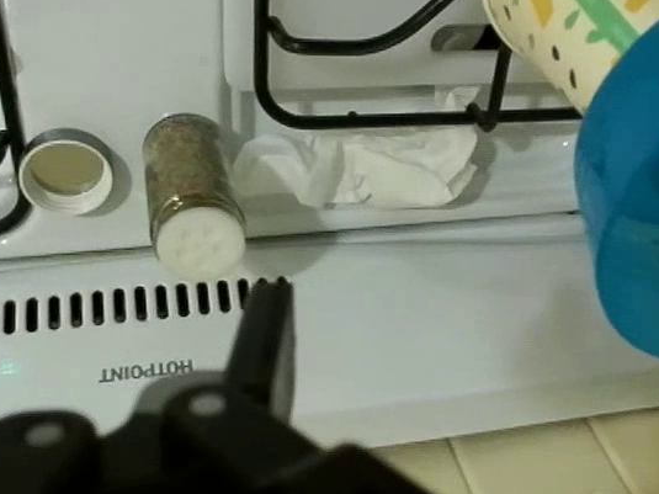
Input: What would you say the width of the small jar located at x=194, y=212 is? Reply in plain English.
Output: Just about 3.8 cm.
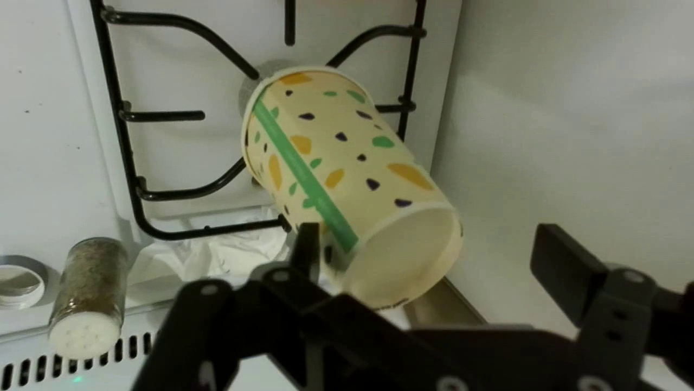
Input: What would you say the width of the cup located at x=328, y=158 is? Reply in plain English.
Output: Just about 6.5 cm.
